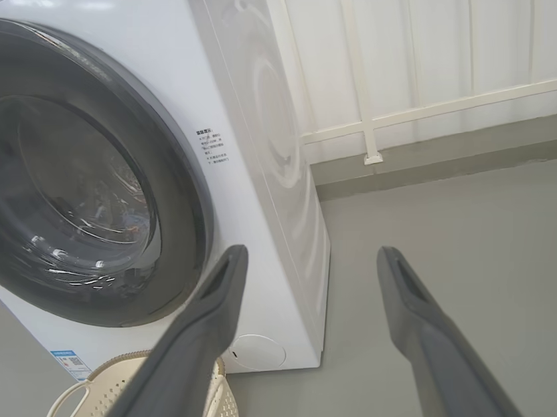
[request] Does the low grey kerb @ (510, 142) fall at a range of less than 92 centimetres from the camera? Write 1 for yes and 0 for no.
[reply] 0
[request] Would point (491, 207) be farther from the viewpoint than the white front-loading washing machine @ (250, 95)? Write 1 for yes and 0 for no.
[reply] 1
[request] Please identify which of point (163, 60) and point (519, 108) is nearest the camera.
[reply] In the depth comparison of point (163, 60) and point (519, 108), the closer one is point (163, 60).
